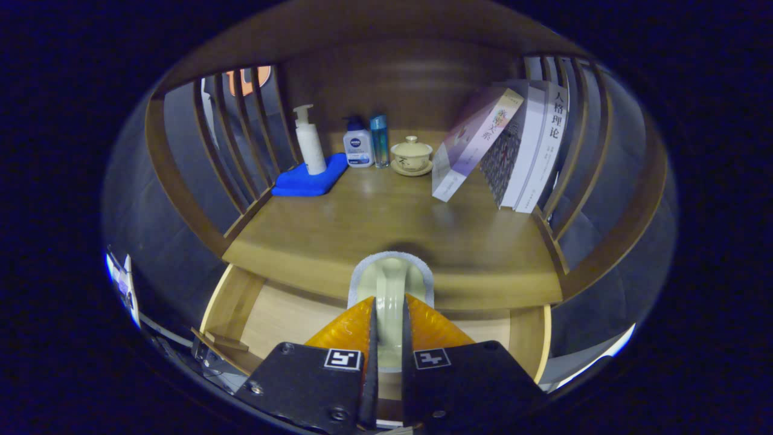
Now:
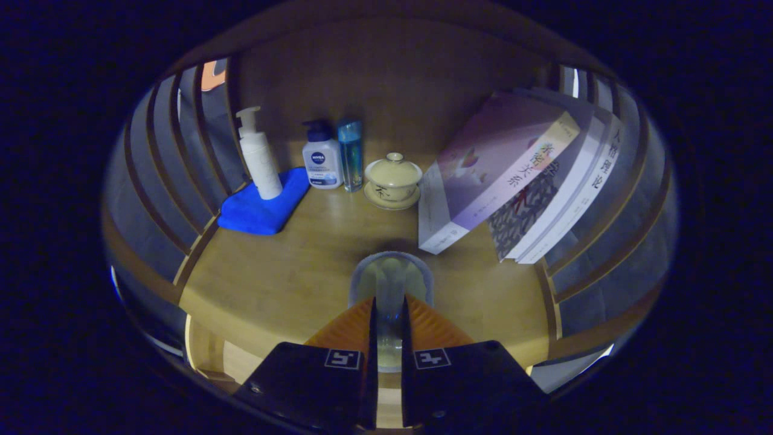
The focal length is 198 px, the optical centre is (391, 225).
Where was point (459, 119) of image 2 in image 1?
[455, 110]
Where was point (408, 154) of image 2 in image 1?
[421, 137]
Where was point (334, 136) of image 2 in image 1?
[367, 127]
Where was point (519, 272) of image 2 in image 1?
[518, 218]
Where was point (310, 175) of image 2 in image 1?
[349, 156]
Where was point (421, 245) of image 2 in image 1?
[434, 193]
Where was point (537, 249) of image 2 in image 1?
[527, 195]
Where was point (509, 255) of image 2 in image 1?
[505, 202]
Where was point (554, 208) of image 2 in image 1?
[525, 156]
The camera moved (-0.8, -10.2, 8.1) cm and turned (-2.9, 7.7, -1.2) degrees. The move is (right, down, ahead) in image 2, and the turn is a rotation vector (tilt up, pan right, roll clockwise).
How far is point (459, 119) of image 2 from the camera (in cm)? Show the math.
Same point in image 1: (455, 110)
Lens distortion: too large to triangulate
Depth ~ 23.4 cm
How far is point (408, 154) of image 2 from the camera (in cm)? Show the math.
Same point in image 1: (421, 137)
Lens distortion: too large to triangulate
Depth ~ 29.8 cm
